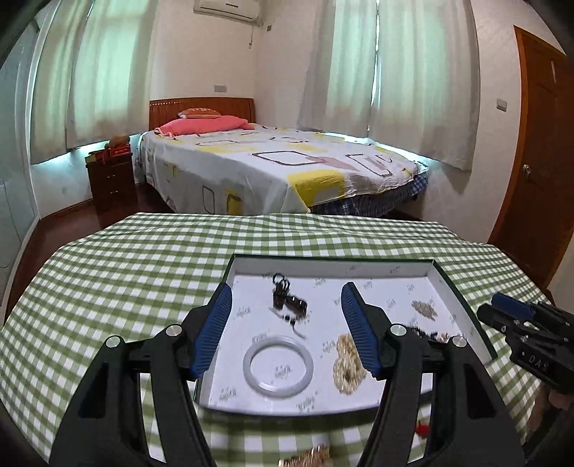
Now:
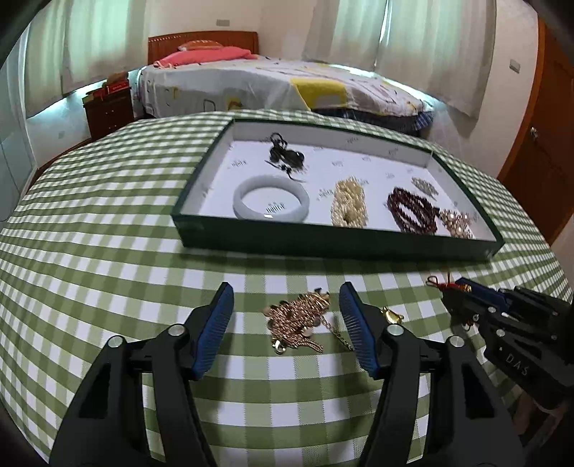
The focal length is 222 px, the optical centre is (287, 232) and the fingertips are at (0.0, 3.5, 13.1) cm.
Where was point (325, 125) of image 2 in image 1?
[326, 258]
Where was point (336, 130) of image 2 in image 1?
[339, 260]
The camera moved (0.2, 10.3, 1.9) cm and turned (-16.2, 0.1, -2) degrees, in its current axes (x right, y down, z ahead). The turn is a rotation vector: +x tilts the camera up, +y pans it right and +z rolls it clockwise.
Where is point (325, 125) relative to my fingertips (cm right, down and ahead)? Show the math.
Same point in image 1: (326, 258)
Lens distortion: too large to triangulate
Estimated depth ≈ 29.0 cm
Right of the camera ≈ 5.5 cm
Down from the camera ≈ -15.3 cm
Offset = (right, down, depth) − fingertips = (5.5, -15.3, 29.0) − (0.0, 3.5, 13.1) = (5.5, -18.8, 15.9) cm
Would the fingertips close on that exact spot? no
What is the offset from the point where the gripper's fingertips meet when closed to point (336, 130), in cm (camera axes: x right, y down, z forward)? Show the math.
Same point in image 1: (339, 260)
Lens distortion: too large to triangulate
Estimated depth ≈ 29.4 cm
Right of the camera ≈ 7.2 cm
Down from the camera ≈ -14.8 cm
Offset = (right, down, depth) − fingertips = (7.2, -14.8, 29.4) − (0.0, 3.5, 13.1) = (7.2, -18.3, 16.3) cm
Would the fingertips close on that exact spot? no
